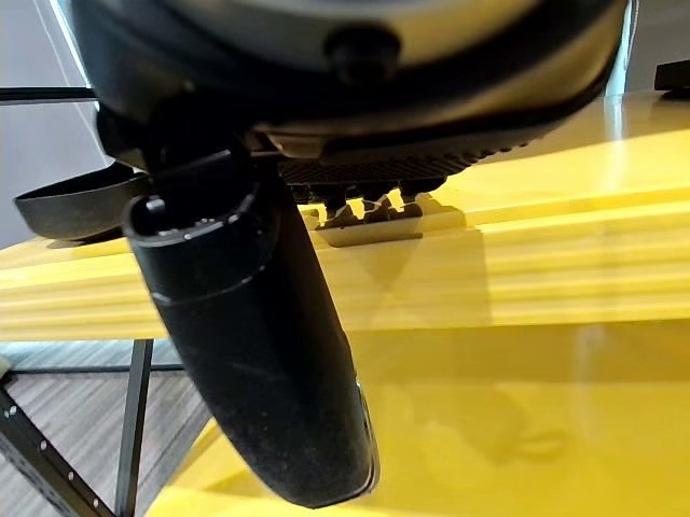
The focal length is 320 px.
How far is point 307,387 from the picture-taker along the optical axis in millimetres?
65

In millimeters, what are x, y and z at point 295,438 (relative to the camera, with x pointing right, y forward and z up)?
(-10, 70, -37)

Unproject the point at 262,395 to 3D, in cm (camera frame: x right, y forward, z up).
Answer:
(-1.6, 6.4, -2.5)

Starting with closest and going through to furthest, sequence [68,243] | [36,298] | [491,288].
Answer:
[491,288] → [36,298] → [68,243]

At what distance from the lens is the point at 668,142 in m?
0.140

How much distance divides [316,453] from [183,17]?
8.1 centimetres

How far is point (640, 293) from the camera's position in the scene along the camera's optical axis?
10.1 centimetres

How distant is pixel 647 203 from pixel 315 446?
0.118 metres

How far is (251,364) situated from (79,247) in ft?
0.750

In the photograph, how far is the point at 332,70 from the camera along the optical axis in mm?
46

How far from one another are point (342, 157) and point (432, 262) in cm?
6.3

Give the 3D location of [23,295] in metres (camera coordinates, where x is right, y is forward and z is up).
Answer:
(-0.160, 0.160, -0.013)

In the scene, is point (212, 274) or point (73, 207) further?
point (73, 207)

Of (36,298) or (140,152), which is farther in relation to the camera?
(36,298)

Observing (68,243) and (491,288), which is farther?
(68,243)

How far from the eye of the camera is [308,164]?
6.3 centimetres

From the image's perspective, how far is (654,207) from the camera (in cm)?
9.7

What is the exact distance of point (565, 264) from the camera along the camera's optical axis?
103mm

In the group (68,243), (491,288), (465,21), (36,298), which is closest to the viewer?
(465,21)

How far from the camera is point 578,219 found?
3.91 inches

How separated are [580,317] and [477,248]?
1.60 inches

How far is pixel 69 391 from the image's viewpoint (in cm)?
111.0

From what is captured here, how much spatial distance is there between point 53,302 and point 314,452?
162mm
